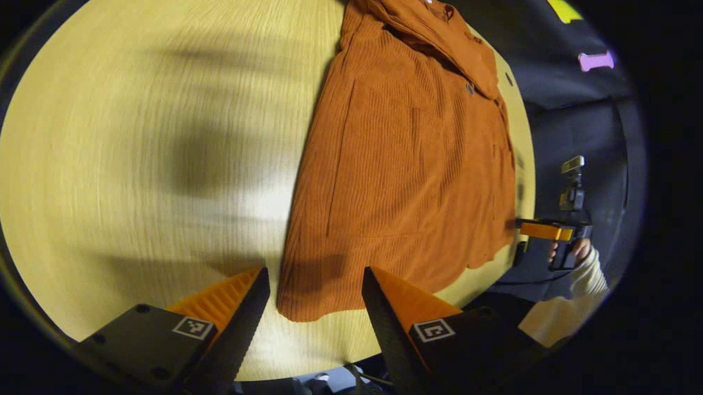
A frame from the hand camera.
please estimate depth for the spot at pixel (351, 16)
Tell me briefly. -> Close to 15.5 cm.
Say the depth of the pale wooden table located at (141, 135). Tell me briefly. -> 9.0 cm or so.
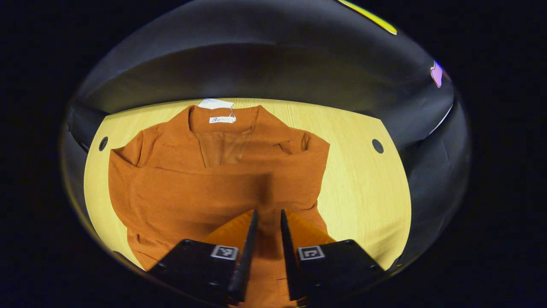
please estimate depth for the orange garment located at (205, 184)
Tell me briefly. -> Close to 19.4 cm.
Say the depth of the spot at pixel (283, 134). Tell me briefly. -> 24.9 cm or so.
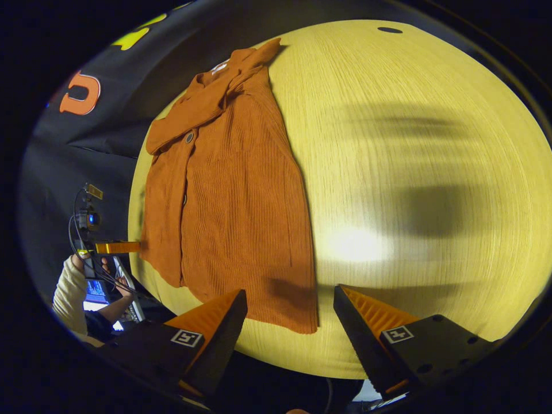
please estimate depth for the spot at pixel (229, 149)
Tell me briefly. -> Close to 23.7 cm.
Say the depth of the spot at pixel (184, 88). Tell me briefly. -> 48.4 cm or so.
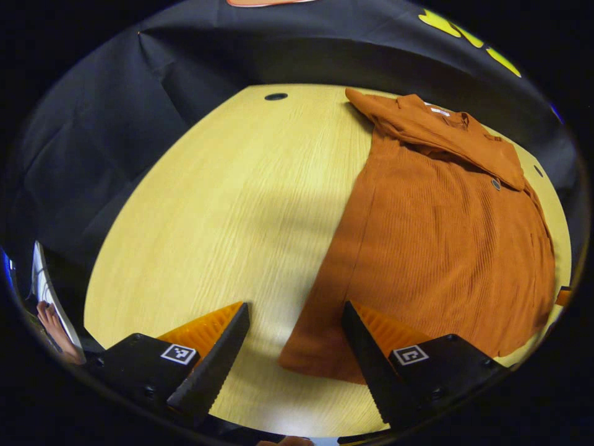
please estimate depth for the spot at pixel (366, 81)
Tell me briefly. -> Close to 35.8 cm.
Say the depth of the spot at pixel (414, 348). Tell me briefly. -> 6.4 cm or so.
